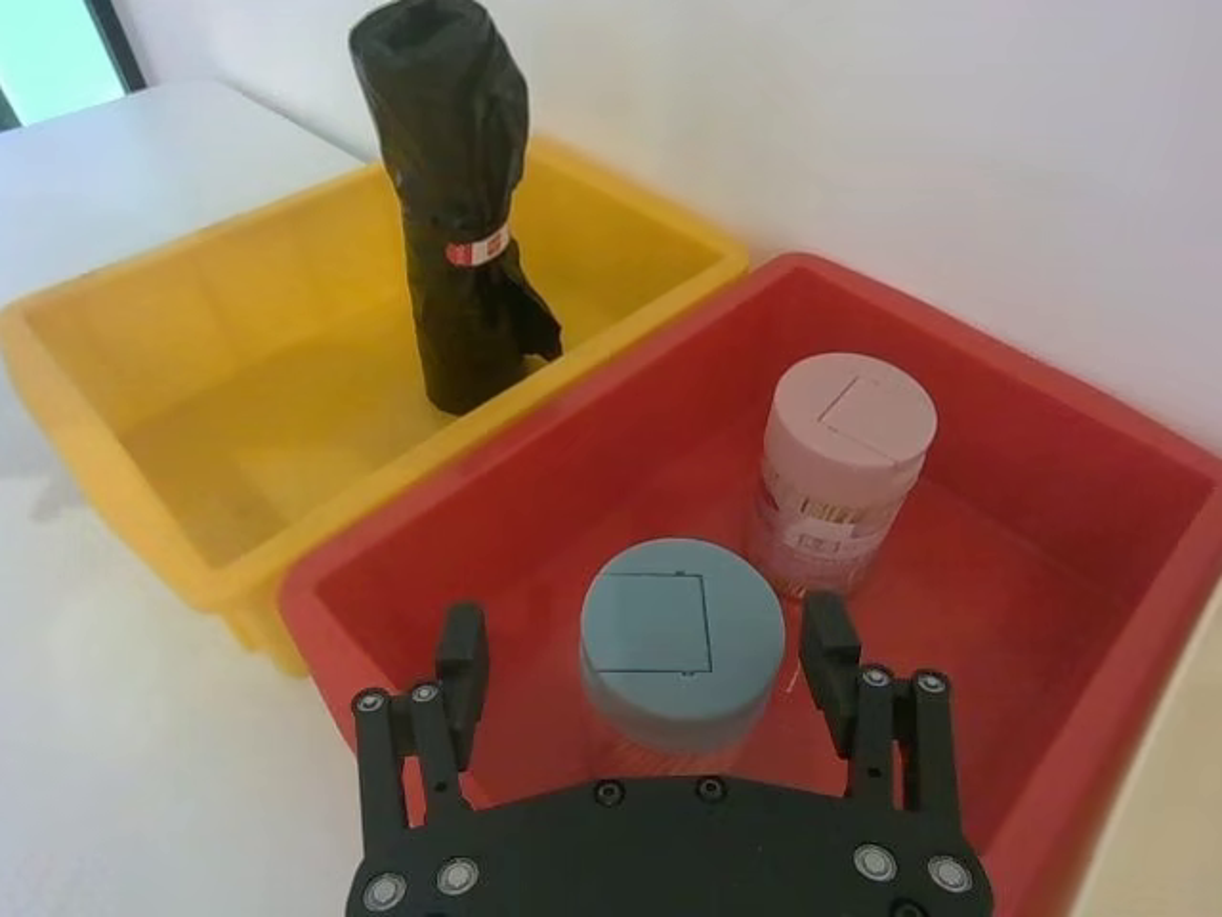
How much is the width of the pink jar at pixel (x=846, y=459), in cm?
~4.6 centimetres.

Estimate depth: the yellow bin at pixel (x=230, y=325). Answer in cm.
~33.9 centimetres.

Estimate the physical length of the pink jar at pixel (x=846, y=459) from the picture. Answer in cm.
~8.4 centimetres.

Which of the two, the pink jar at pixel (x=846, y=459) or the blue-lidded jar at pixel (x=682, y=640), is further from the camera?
The pink jar.

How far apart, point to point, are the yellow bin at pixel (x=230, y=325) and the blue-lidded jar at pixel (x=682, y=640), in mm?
~272 millimetres.

